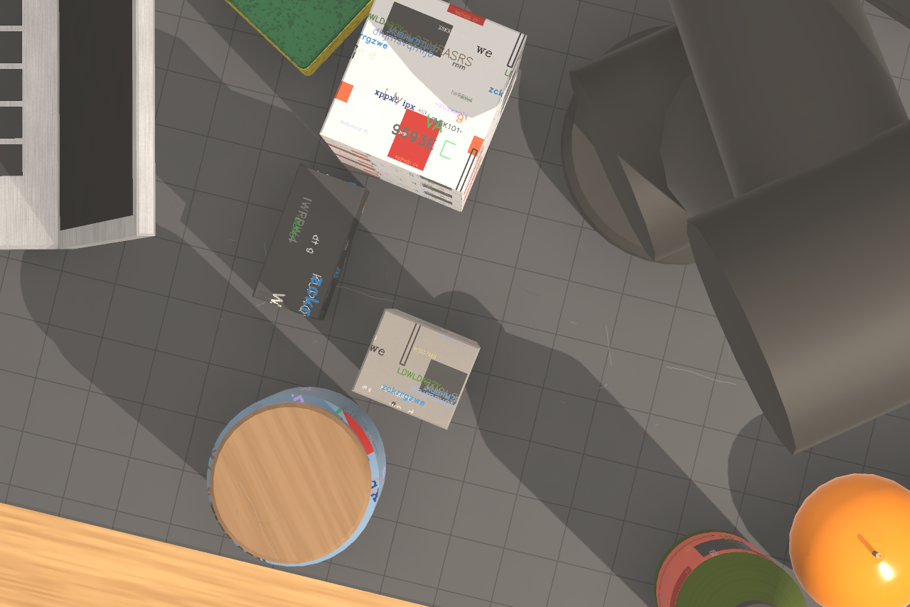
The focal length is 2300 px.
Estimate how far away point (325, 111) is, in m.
1.17
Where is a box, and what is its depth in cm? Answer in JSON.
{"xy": [424, 97], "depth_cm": 97.6}
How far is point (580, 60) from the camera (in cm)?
117.3
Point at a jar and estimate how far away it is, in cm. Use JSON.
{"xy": [296, 476], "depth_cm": 104.2}
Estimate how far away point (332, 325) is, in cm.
117.2
